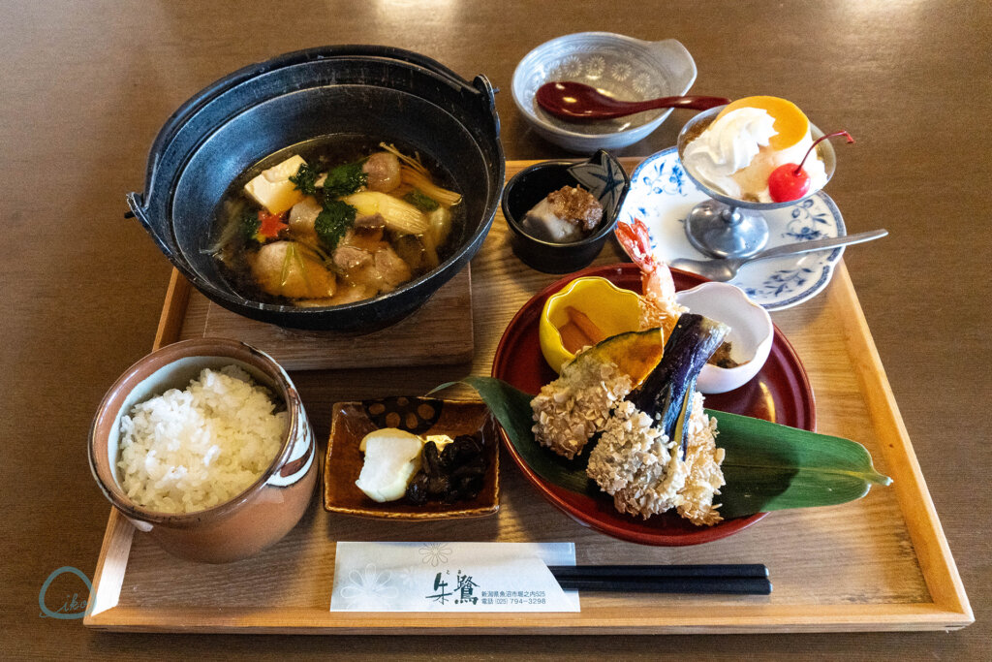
Operator: Where along the depth axis is the blue and white saucer, counting from the camera?
Robot: 41.7 cm.
Operator: Report the depth value at the metal spoon @ (x=786, y=249).
Robot: 38.6 cm.
Operator: Less than 19 cm between the lens and the spot at pixel (x=46, y=508)? Return a boolean.
Robot: False
Operator: how far away is the spot at pixel (x=635, y=76) from the camera in this shot
Robot: 49.0 cm.
